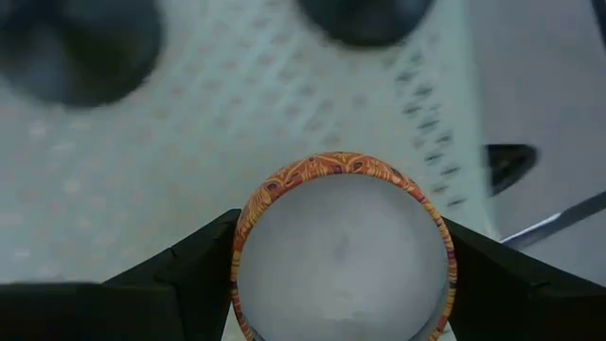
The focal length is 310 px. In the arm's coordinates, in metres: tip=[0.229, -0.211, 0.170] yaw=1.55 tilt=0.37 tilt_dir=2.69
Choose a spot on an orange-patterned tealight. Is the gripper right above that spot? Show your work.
Orange-patterned tealight: at (341, 248)
Spot straight below the gripper: (333, 223)
Offset right in the image ≈ -0.005 m (measured parallel to the ground, though from here the point appears right of the landing spot)
Offset up in the image ≈ -0.002 m
Image right, in the arm's axes = (cos(yaw), sin(yaw)) = (cos(1.55), sin(1.55)) = (0.021, 1.000)
Image up, in the arm's axes = (-sin(yaw), cos(yaw)) = (-1.000, 0.021)
Move = offset right · image right + offset up · image up = -0.005 · (0.021, 1.000) + (-0.002) · (-1.000, 0.021) = (0.002, -0.005) m
New position = tip + move = (0.229, -0.211) + (0.002, -0.005) = (0.231, -0.216) m
Distance to move = √(0.002² + (-0.005)²) = 0.005 m
Lined up (within 0.02 m)? 0.005 < 0.02, so yes
